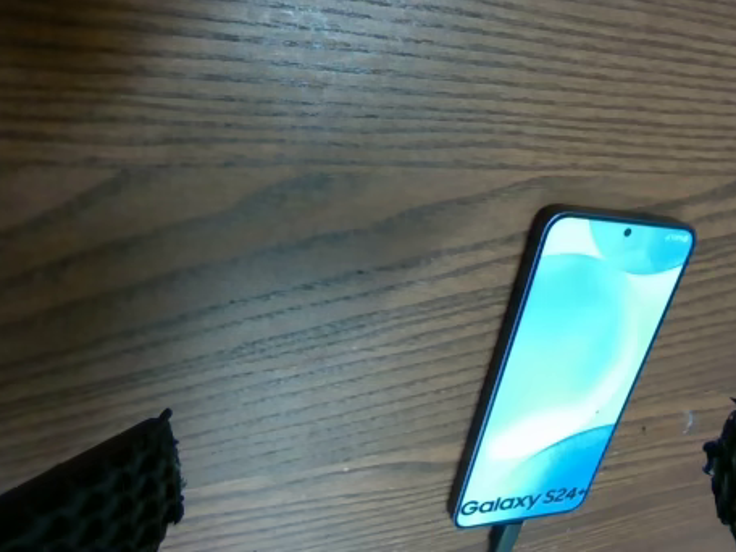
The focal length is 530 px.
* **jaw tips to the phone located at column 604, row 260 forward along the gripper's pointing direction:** 11.3 centimetres
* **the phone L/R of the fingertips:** right
